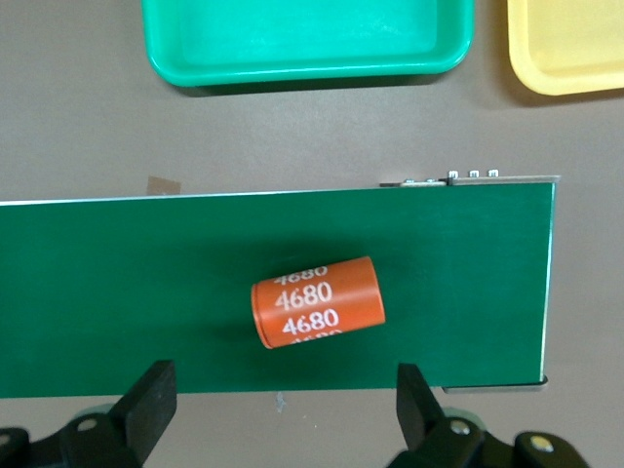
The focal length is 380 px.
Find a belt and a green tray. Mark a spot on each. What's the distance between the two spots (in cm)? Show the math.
Belt: at (468, 283), depth ~ 27.0 cm
Green tray: at (306, 58), depth ~ 31.0 cm
Gap across the image ~ 21.5 cm
Depth gap = 31.0 - 27.0 = 4.0 cm
Total distance = sqrt(gap across the image**2 + depth gap**2) = sqrt(21.5**2 + 4.0**2) = 21.9 cm
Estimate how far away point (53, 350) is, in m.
0.280
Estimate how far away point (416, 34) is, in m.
0.308
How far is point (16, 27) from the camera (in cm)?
31.4
